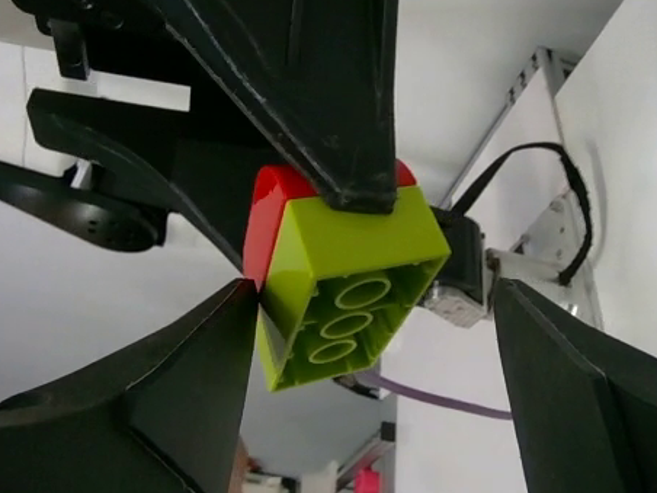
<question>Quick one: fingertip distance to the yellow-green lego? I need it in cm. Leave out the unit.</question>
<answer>3.6</answer>
